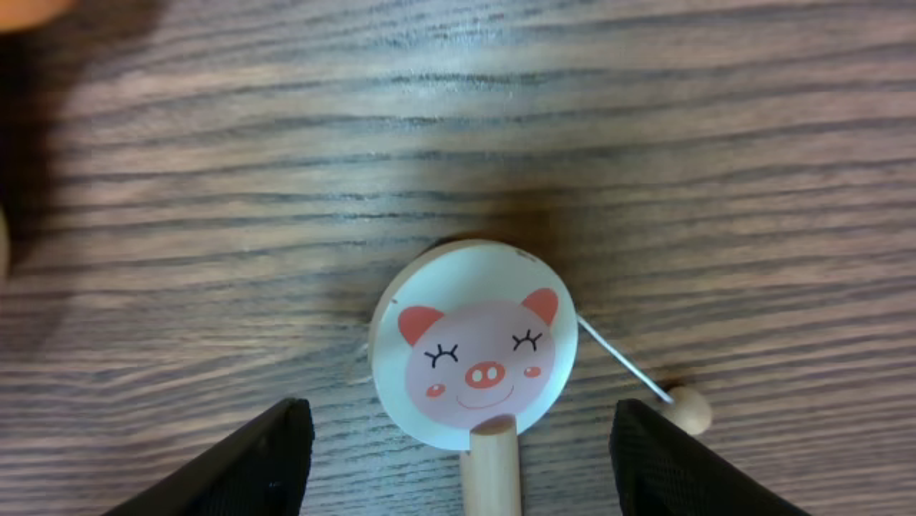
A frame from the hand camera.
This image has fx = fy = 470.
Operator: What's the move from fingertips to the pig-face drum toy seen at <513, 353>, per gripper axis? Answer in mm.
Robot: 13 millimetres to the right, then 7 millimetres up, then 15 millimetres forward
